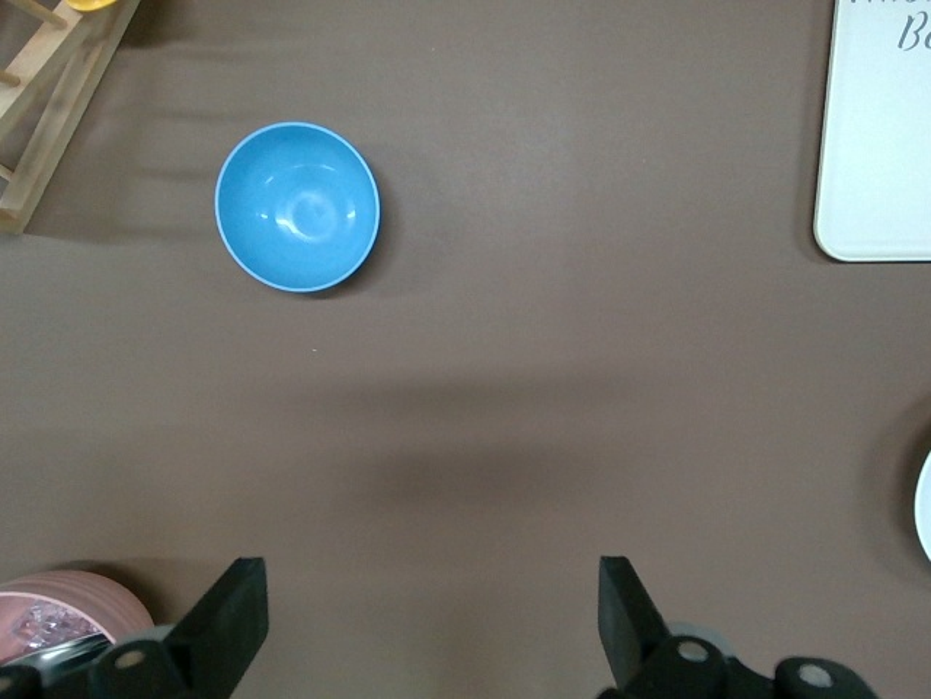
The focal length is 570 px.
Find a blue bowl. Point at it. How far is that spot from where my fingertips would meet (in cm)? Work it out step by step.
Where the fingertips would meet: at (435, 569), depth ≈ 16.4 cm
Blue bowl: at (296, 204), depth ≈ 49.3 cm
Forward = object depth − fingertip depth = 49.3 − 16.4 = 32.9 cm
Right of the fingertips ≈ -14.3 cm
Down from the fingertips ≈ -19.5 cm
Total distance = √(forward² + right² + down²) = √(32.9² + (-14.3)² + (-19.5)²) = 40.8 cm
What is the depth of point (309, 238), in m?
0.50
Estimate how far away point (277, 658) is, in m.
0.58
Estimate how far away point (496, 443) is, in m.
0.54
